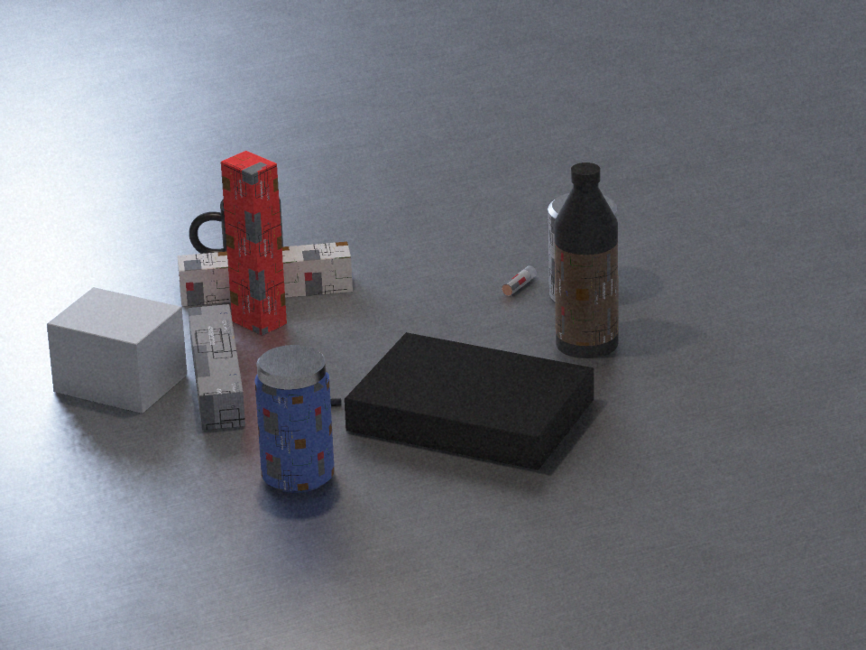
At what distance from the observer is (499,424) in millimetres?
2977

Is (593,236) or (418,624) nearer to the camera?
(418,624)

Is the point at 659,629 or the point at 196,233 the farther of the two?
the point at 196,233

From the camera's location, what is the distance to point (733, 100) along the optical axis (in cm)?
372.6

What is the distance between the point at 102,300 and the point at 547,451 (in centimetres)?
50.5

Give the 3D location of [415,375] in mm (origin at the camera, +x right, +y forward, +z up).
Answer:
(-18, 3070, -51)

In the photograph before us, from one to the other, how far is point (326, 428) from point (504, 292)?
1.411ft

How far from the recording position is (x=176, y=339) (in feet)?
10.26

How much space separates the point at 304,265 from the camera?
129.58 inches

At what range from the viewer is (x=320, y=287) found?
3306 millimetres

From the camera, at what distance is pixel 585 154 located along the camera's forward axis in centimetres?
360.3

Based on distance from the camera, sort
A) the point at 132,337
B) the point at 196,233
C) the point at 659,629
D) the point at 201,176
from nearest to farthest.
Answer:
1. the point at 659,629
2. the point at 132,337
3. the point at 196,233
4. the point at 201,176

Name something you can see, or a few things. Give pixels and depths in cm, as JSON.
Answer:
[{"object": "box", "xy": [299, 273], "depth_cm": 329.5}]

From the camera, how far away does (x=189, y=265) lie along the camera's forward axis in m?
3.29

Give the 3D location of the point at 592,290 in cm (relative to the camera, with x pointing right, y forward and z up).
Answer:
(16.5, 312.9, 3.6)

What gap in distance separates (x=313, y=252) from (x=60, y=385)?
340mm

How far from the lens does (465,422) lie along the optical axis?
298.4 centimetres

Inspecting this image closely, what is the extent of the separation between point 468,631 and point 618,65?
127.1 cm
